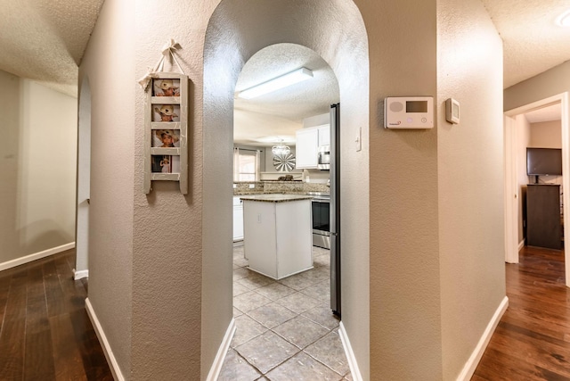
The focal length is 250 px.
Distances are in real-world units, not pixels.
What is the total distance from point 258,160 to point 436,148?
26.5 ft

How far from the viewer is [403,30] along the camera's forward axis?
1.16 meters

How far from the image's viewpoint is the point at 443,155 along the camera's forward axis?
1199 mm

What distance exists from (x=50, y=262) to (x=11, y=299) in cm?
122

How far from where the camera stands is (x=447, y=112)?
1212 millimetres

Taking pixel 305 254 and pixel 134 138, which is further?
pixel 305 254

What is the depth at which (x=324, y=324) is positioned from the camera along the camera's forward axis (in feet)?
6.41

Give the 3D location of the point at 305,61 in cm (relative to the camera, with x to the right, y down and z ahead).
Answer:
(22, -133, 257)

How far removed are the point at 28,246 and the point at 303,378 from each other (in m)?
4.11

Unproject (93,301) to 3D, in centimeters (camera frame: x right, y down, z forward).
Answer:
(-153, 89, 200)

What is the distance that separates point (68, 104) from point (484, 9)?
16.9 feet

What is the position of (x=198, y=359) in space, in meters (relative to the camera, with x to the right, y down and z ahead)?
(-0.42, 0.81, 1.20)

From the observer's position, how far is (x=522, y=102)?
307 centimetres

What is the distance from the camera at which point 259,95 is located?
3.58 m

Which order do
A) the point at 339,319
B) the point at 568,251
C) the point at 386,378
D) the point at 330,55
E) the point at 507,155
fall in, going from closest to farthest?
the point at 386,378, the point at 330,55, the point at 339,319, the point at 568,251, the point at 507,155

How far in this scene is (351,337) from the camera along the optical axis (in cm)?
154

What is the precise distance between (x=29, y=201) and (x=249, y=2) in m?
4.07

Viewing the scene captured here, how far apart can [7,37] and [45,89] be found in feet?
4.74

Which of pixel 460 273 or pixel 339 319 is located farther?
pixel 339 319

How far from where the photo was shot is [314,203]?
4406mm

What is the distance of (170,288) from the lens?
119 cm

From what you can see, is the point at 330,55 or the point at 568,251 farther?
the point at 568,251

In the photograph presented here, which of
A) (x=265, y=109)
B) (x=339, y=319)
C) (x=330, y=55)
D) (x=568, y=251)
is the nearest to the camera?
(x=330, y=55)
